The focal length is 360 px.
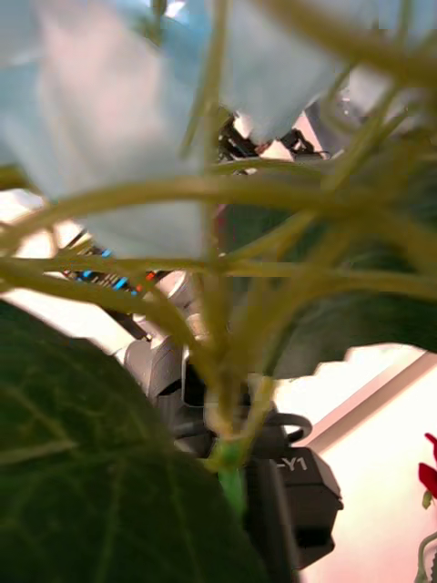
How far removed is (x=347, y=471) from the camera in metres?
0.481

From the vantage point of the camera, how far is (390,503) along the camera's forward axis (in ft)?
1.335

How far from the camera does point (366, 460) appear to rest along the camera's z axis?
1.541ft

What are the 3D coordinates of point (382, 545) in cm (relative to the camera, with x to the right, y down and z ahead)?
(18.2, 27.3, 38.2)

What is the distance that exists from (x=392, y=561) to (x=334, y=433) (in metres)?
0.194

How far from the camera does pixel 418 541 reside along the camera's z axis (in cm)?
35.8

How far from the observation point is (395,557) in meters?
0.365

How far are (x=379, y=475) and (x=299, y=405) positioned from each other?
0.208 meters

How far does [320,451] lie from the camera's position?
54.2 centimetres

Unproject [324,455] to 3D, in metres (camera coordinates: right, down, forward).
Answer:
(0.165, 0.242, 0.531)

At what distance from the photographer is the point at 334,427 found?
0.555 m

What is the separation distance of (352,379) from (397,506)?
21.0 centimetres

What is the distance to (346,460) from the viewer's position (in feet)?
1.620

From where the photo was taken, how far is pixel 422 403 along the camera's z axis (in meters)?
0.465

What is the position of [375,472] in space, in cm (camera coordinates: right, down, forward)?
(20.4, 22.7, 44.8)

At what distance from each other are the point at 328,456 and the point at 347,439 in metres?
0.038
